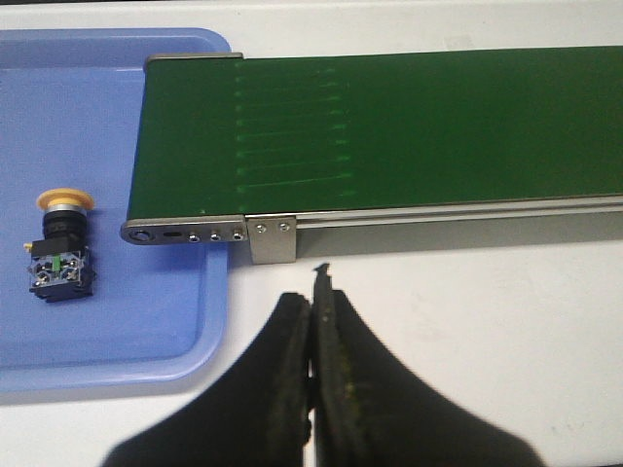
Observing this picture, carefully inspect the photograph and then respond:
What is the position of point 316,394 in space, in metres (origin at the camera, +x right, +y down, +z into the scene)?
(0.001, 0.033, 0.085)

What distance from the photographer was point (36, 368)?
0.990 feet

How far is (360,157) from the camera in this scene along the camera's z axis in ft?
1.110

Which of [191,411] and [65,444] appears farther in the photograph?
[65,444]

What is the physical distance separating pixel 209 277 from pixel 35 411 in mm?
136

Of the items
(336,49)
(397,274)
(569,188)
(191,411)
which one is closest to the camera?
(191,411)

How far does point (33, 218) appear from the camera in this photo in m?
0.382

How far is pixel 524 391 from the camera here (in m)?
0.326

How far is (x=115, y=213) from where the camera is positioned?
1.265ft

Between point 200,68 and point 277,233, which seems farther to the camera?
point 200,68

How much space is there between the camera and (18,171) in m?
0.404

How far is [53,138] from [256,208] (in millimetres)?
227

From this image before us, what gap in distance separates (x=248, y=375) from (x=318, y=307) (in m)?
0.032

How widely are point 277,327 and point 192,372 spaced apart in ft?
0.749

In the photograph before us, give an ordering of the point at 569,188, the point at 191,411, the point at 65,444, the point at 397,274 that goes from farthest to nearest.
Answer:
1. the point at 397,274
2. the point at 569,188
3. the point at 65,444
4. the point at 191,411

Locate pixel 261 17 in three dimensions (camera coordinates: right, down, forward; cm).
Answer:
(-5.5, -21.1, 52.0)

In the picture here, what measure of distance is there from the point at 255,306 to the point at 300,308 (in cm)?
24.9

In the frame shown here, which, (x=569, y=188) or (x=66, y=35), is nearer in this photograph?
(x=569, y=188)

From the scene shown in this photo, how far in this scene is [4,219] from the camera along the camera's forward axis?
1.248ft

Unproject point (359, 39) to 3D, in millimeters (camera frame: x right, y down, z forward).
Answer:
(50, -183, 507)

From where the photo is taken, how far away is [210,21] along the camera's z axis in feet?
1.681

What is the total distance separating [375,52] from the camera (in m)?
0.499

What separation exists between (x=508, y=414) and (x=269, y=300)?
0.588 ft
